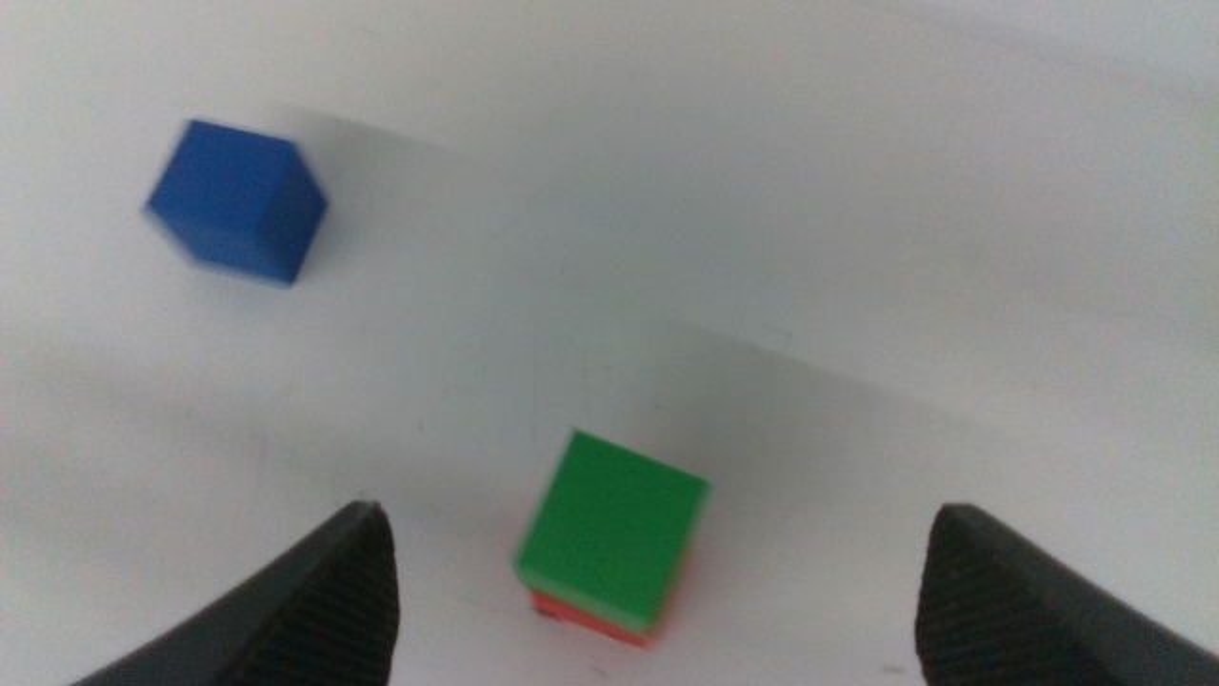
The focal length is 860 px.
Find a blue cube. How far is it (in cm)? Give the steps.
Position in the image: (239, 202)
Edges: (212, 263), (266, 135)
Size in pixels = sqrt((266 - 212)^2 + (263 - 135)^2) = 139 px
Real size ≈ 6.6 cm
Depth = focal length * real size / size in pixels = 860 * 6.6 / 139 = 40.8 cm
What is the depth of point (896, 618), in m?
0.37
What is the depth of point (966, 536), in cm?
10.5
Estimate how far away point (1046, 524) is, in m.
0.39
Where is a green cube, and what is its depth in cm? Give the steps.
Position in the image: (602, 545)
Edges: (579, 609), (640, 457)
Size in pixels = sqrt((640 - 579)^2 + (609 - 457)^2) = 164 px
Real size ≈ 5.2 cm
Depth = focal length * real size / size in pixels = 860 * 5.2 / 164 = 27.3 cm
